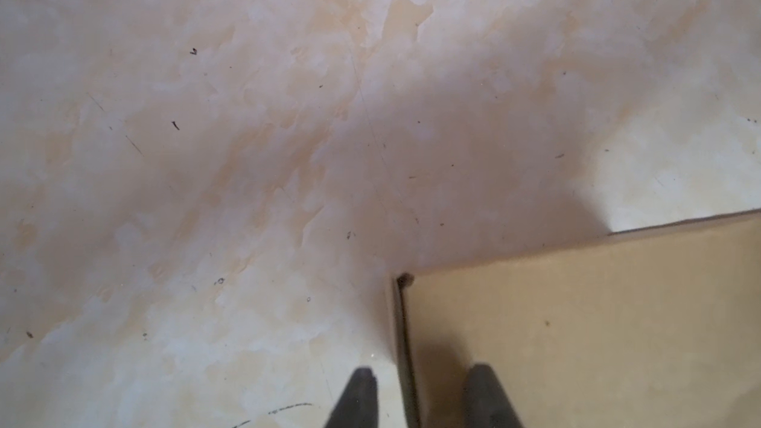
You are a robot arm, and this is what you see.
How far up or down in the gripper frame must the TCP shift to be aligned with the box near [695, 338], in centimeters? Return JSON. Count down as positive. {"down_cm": -0.3}
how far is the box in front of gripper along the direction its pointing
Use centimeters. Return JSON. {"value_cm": 1.1}
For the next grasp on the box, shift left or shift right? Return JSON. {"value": "right"}
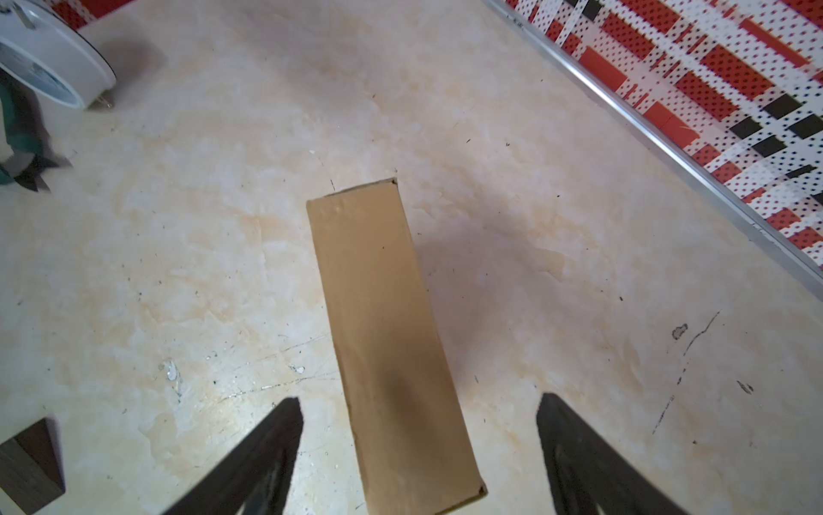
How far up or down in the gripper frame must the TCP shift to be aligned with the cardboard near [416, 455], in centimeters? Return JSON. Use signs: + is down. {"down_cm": 4.4}
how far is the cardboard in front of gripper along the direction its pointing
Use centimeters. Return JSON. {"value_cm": 1.4}
